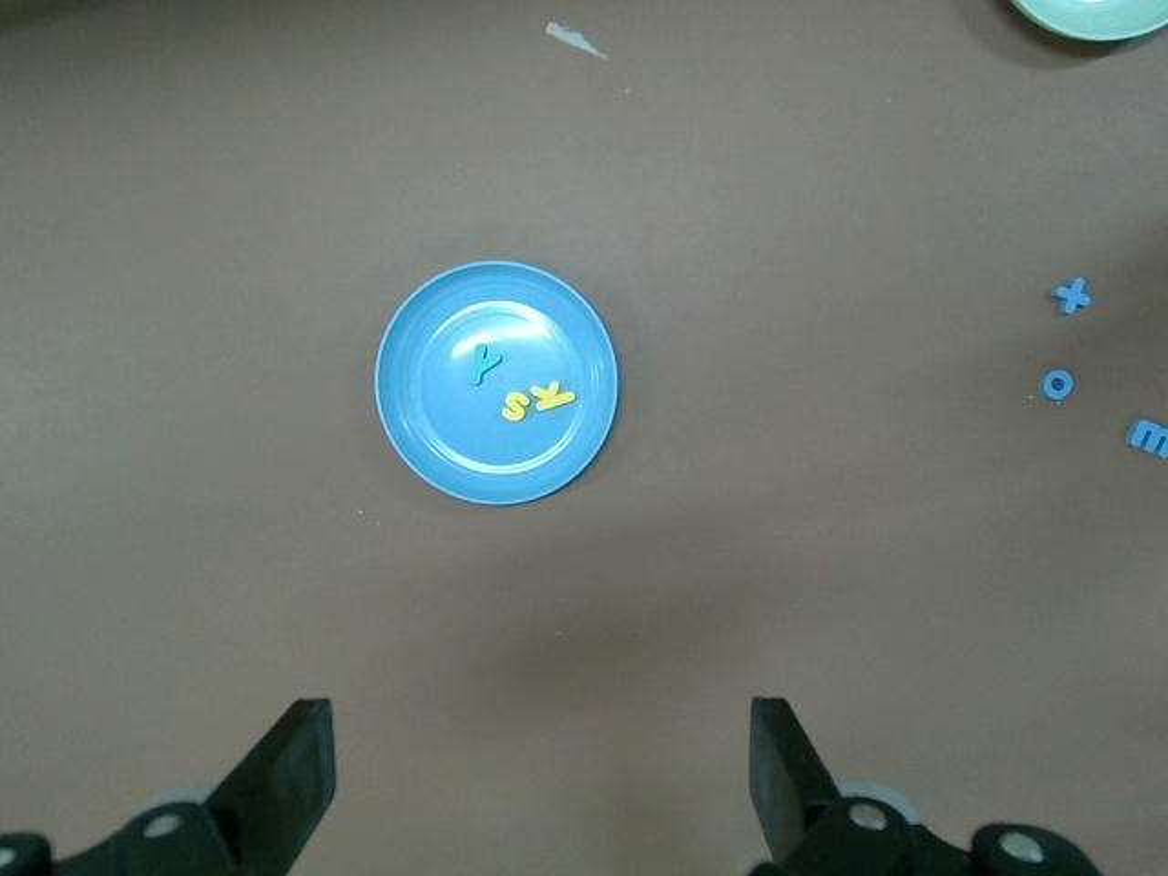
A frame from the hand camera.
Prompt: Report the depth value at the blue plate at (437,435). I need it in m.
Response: Roughly 0.595 m from the viewpoint.

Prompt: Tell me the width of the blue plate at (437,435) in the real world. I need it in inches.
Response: That'd be about 7.9 in.

